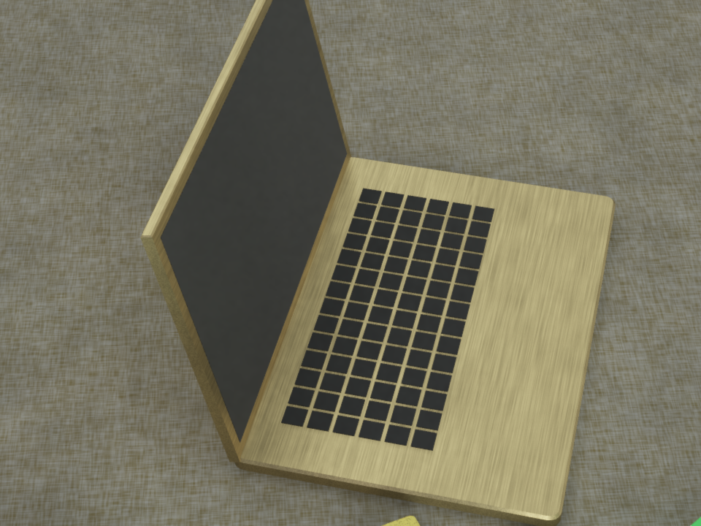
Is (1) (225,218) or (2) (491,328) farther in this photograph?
(2) (491,328)

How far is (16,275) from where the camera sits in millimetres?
1280

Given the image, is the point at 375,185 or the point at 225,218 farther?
the point at 375,185

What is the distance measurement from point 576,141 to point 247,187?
378 millimetres

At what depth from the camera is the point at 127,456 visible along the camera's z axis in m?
1.146

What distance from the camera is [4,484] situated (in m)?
1.127

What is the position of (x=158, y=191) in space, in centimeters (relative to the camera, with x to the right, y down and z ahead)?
(-16.2, -6.0, 135.3)

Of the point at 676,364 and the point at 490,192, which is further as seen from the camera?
the point at 490,192

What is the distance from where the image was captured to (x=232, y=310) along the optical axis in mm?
1117

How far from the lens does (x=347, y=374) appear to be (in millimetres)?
1187

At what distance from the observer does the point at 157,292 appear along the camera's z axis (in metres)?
1.266

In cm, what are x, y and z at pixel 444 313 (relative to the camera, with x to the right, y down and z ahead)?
(7.2, 3.9, 123.3)

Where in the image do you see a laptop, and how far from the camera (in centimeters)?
(373, 296), 124.6 centimeters

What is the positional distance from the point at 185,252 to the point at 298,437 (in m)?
0.180

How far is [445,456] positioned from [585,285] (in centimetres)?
20.9

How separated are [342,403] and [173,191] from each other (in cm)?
23.0

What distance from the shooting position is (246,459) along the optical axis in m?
1.129

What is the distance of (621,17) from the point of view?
1539mm
